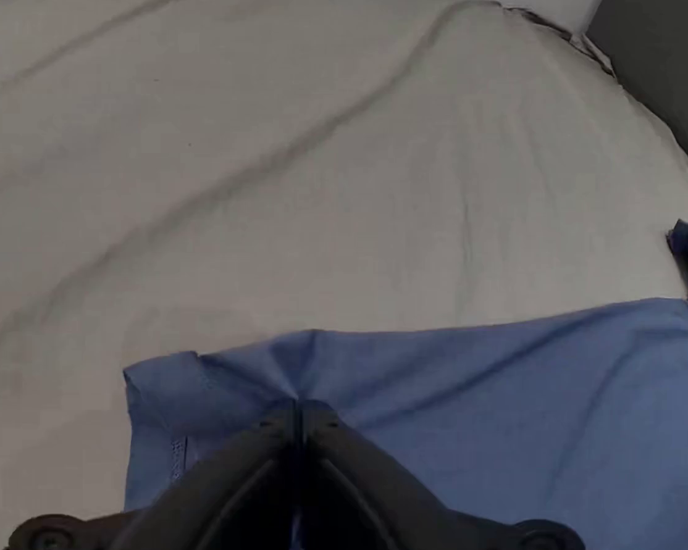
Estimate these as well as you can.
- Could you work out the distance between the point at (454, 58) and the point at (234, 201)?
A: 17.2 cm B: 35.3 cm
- B
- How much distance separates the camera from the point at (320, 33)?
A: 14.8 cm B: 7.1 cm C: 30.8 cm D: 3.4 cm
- C
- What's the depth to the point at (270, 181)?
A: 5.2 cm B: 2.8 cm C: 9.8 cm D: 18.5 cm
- D
